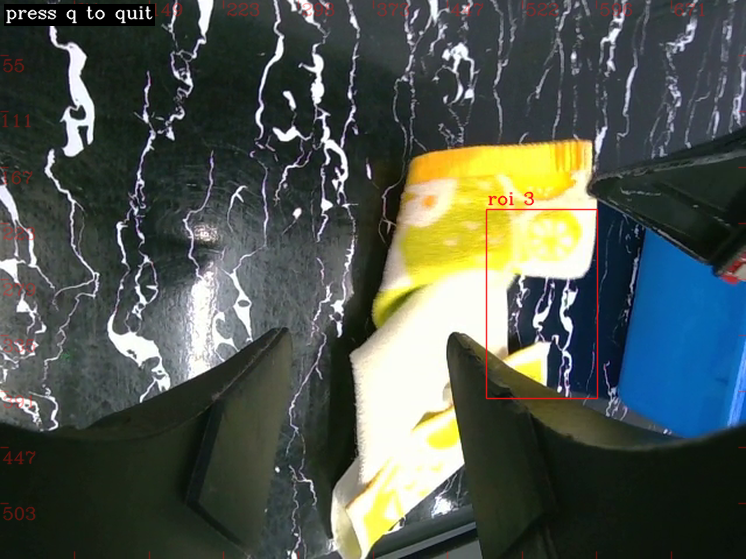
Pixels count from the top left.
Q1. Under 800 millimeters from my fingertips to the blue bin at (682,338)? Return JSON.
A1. {"answer": true}

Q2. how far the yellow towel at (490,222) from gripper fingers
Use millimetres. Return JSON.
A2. {"answer_mm": 175}

